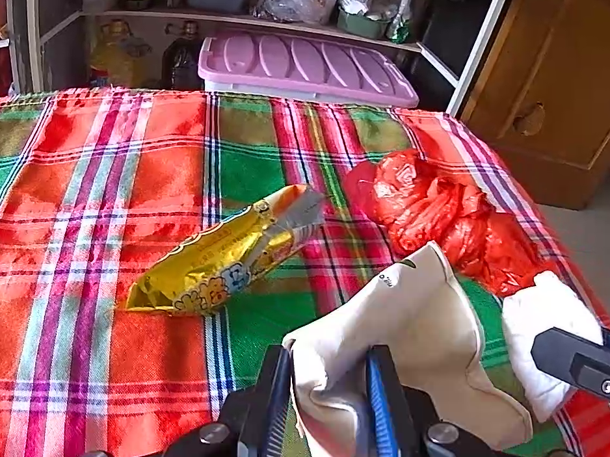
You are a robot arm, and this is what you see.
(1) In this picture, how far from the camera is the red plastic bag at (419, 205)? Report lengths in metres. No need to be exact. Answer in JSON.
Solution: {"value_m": 0.21}
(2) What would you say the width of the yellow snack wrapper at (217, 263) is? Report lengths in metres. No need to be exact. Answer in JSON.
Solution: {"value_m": 0.03}
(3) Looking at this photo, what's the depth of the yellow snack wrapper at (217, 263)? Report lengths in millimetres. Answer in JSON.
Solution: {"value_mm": 165}
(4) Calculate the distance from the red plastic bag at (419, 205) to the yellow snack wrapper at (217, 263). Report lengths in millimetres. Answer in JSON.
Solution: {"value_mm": 108}
